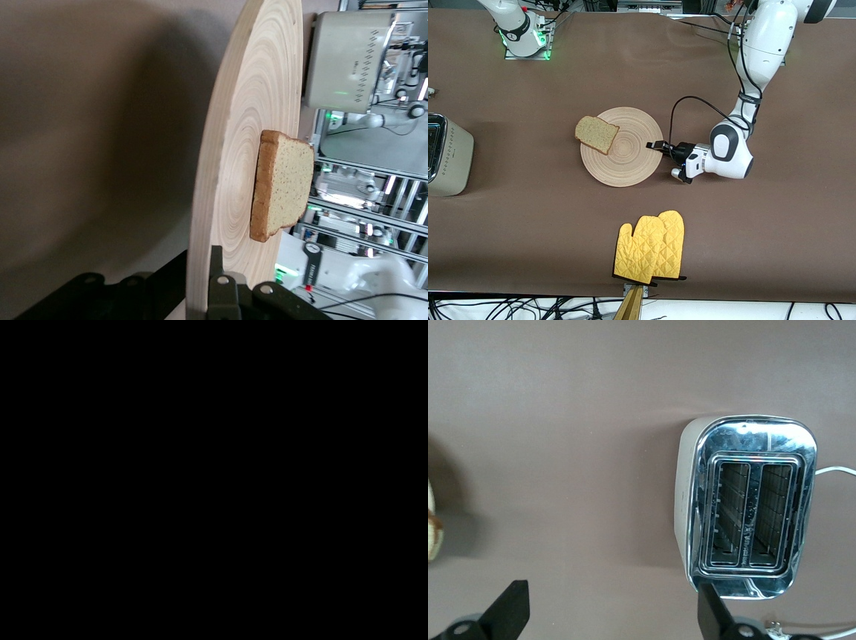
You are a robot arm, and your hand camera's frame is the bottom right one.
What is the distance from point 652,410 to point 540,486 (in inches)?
10.06

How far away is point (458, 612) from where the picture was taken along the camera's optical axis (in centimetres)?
60.6

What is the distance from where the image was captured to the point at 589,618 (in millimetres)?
608

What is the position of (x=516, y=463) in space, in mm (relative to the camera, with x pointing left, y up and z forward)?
(238, 32, 536)

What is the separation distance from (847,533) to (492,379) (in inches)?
28.69

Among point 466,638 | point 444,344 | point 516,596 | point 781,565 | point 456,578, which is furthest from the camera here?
point 456,578

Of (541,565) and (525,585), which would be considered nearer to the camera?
(525,585)

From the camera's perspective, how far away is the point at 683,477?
434mm

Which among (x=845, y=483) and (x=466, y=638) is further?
(x=845, y=483)

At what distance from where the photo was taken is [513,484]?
21.46 inches

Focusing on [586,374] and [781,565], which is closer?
[781,565]

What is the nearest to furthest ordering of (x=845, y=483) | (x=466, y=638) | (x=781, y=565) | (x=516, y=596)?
(x=466, y=638)
(x=516, y=596)
(x=781, y=565)
(x=845, y=483)

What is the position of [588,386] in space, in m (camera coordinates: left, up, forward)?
(0.095, 0.166, 0.507)

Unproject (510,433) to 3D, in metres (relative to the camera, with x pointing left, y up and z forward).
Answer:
(0.244, 0.086, 0.524)

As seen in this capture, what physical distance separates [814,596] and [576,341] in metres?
0.681

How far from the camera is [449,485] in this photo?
21.47 inches

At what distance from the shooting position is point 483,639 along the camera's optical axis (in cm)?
10.2

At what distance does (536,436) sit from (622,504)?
0.672 ft

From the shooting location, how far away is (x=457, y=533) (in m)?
0.567

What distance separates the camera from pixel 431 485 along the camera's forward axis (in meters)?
0.545

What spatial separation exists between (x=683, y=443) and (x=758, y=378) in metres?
0.186

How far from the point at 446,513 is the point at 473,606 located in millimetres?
214

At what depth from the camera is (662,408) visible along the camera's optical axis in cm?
51.6
